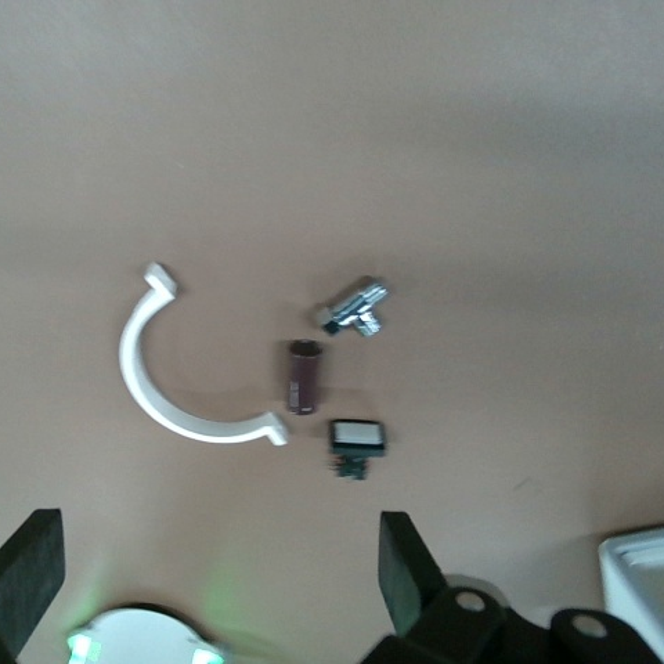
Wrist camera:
Is the white clip located at column 141, row 385 positioned less than 60 centimetres from the arm's fingertips? Write 1 for yes and 0 for no.
1
